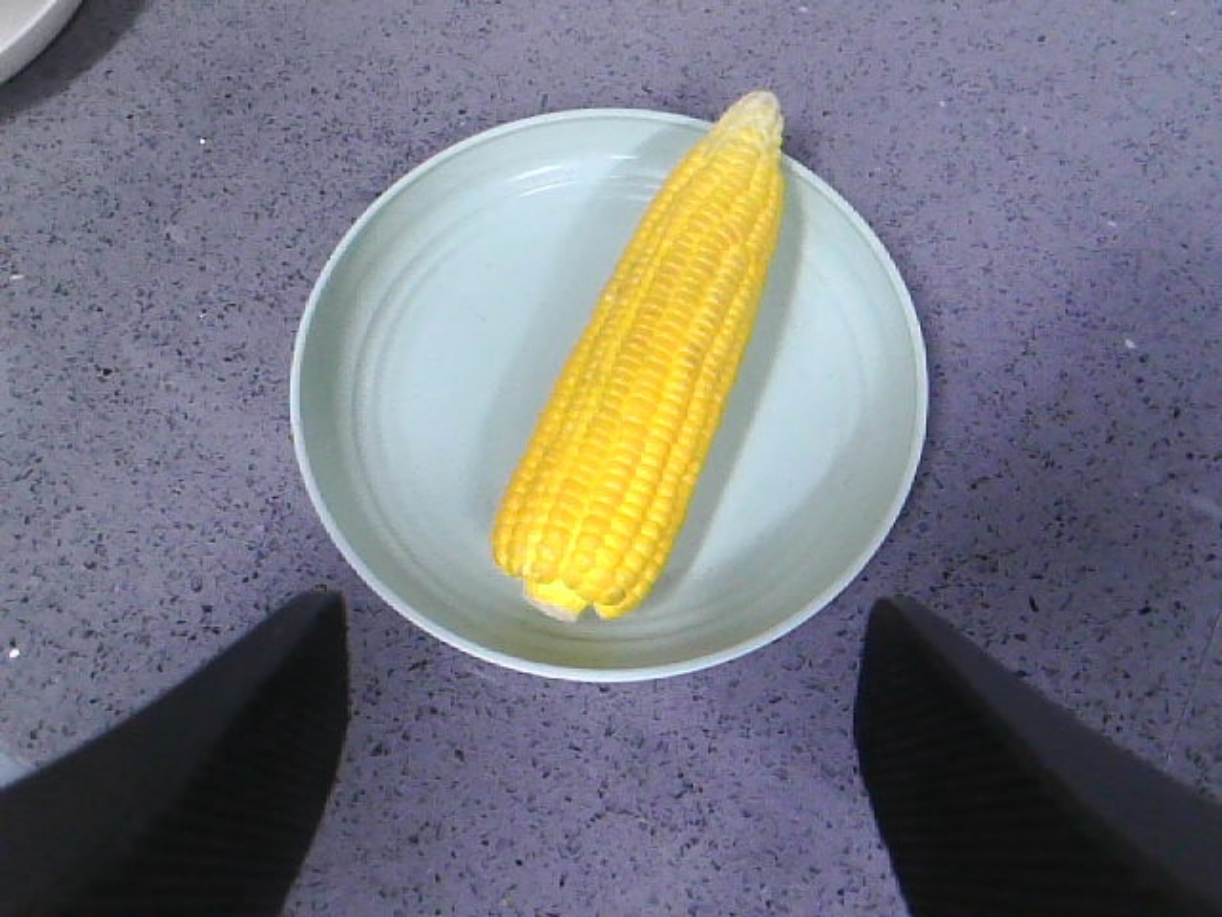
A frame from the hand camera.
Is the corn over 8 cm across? no
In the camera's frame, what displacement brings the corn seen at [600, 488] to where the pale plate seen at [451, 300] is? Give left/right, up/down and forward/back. left: 5.2 cm, up: 6.0 cm, forward: 7.0 cm
